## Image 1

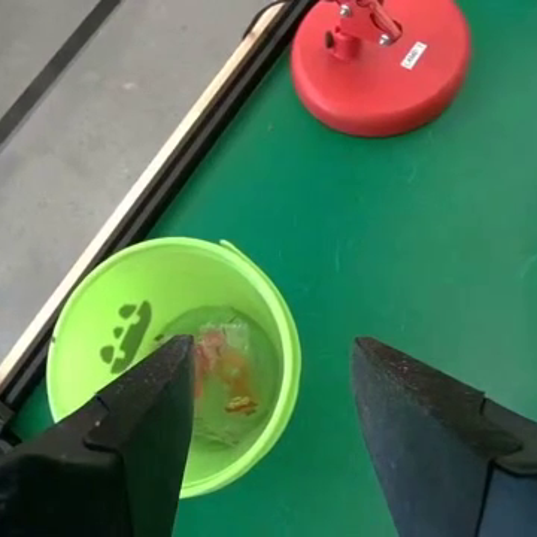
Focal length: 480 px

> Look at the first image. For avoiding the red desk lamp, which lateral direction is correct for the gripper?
Left
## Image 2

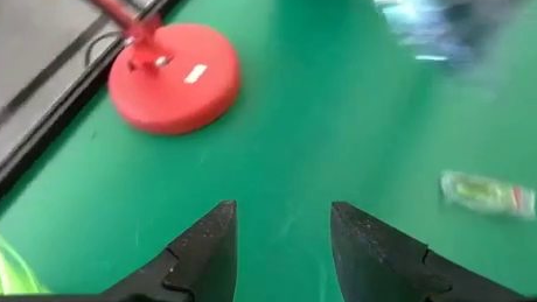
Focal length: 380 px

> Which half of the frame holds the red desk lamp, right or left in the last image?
Left
